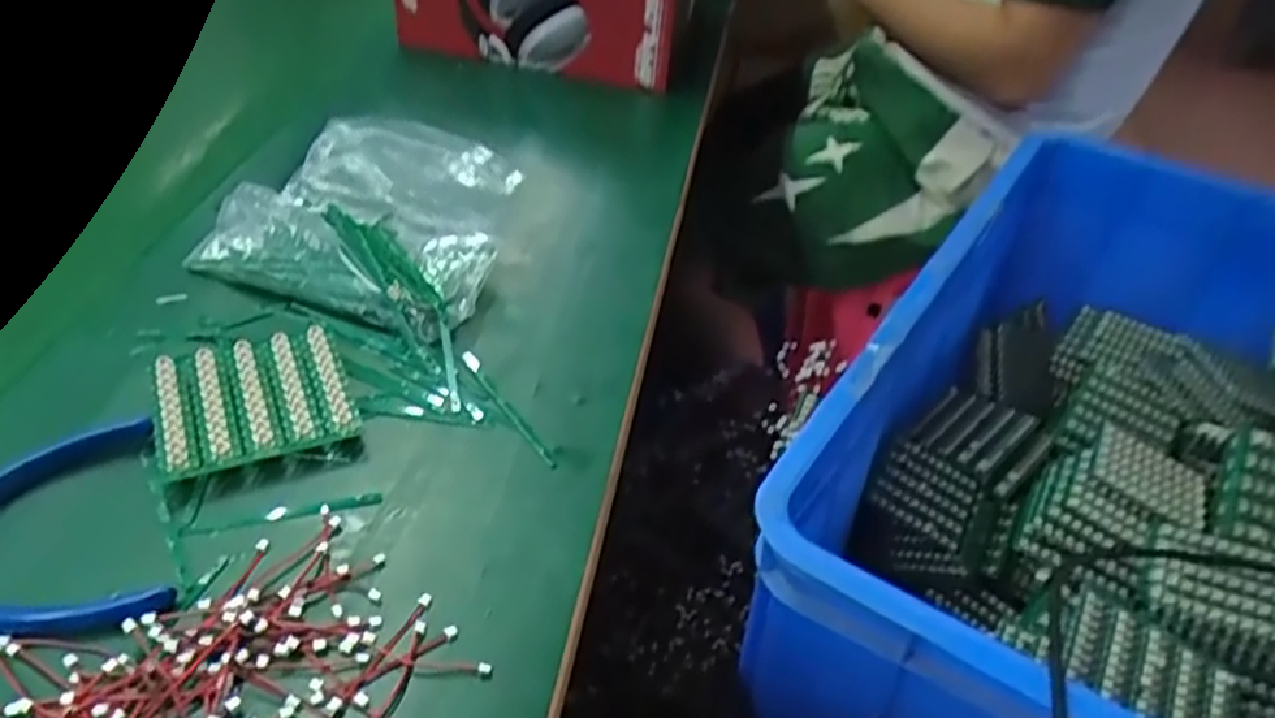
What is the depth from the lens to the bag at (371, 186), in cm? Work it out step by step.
Opposite edges: (230, 193), (491, 270)
Actual size parallel to the image plane: about 16.3 cm
Size in pixels = sqrt((491 - 230)^2 + (270 - 193)^2) = 272 px
Focal length: about 890 px
Distance = focal length * actual size / size in pixels = 890 * 16.3 / 272 = 53.3 cm
